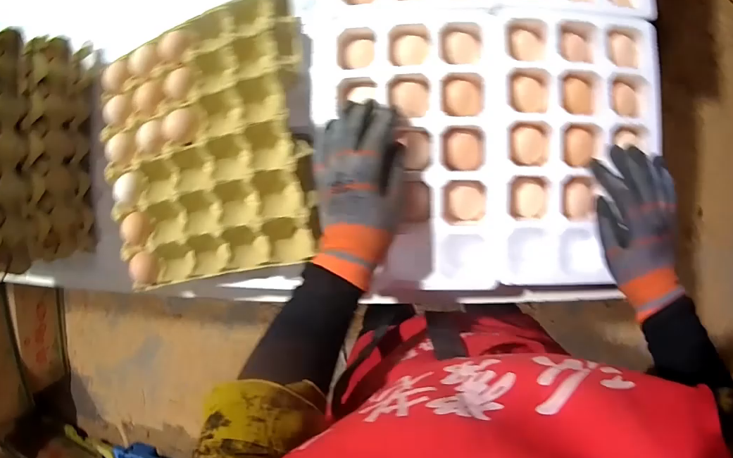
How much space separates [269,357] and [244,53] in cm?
31.0

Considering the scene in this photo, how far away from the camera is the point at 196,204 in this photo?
18.84 inches

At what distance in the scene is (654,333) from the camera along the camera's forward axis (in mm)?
357

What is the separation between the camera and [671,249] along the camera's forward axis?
13.55 inches

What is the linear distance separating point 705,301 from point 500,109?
1.41 meters

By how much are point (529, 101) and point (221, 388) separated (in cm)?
41.4

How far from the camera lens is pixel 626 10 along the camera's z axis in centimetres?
37.3

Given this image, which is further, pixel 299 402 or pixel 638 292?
pixel 638 292

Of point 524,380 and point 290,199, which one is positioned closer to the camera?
point 524,380

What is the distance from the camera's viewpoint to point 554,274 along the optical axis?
0.44 meters

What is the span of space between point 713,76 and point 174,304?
7.213 ft

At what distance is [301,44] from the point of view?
44.1 centimetres

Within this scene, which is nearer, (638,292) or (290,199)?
(638,292)

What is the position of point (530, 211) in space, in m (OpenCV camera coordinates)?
(0.179, -0.020, 0.453)

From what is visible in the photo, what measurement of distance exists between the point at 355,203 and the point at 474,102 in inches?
7.17

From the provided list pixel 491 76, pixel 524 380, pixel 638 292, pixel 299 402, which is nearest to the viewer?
pixel 524 380

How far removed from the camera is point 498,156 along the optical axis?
1.405 feet

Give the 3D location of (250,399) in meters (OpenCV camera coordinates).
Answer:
(-0.094, 0.131, 0.314)

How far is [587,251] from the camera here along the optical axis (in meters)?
0.45

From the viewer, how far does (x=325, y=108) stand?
455 millimetres

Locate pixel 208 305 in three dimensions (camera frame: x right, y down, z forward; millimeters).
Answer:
(-642, 302, 1647)

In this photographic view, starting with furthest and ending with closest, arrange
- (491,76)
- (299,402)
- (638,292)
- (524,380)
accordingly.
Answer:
(491,76), (638,292), (299,402), (524,380)

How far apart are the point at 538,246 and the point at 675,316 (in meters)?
0.18
